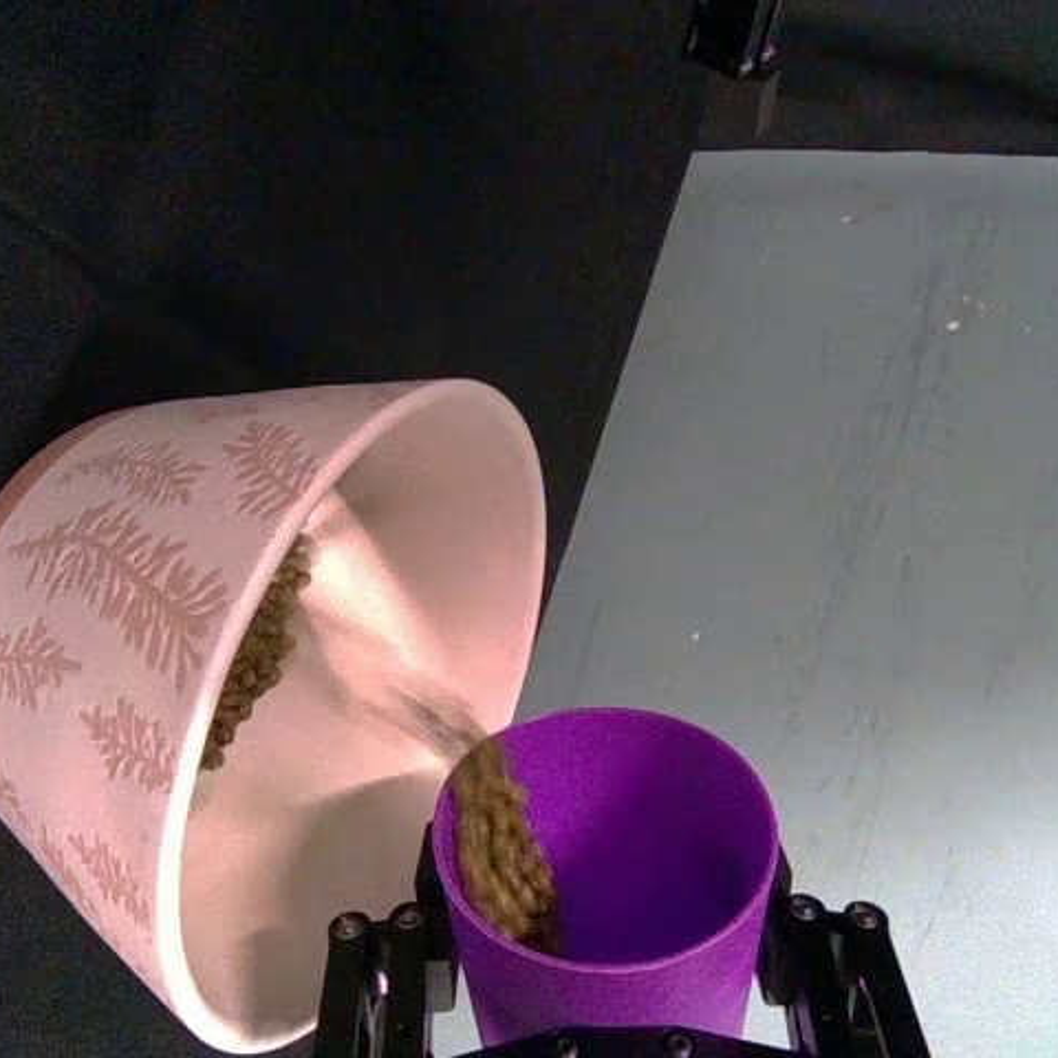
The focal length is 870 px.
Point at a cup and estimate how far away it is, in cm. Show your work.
Pixel: (106, 585)
Edge pixels: (60, 889), (438, 382)
Apparent size = √((438 − 60)² + (889 − 382)²) = 632 px
Actual size ≈ 10.9 cm
Depth = focal length × actual size ÷ apparent size = 870 × 10.9 ÷ 632 = 15.0 cm
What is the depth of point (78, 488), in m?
0.155
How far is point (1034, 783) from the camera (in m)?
0.656
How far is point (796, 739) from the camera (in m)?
0.709
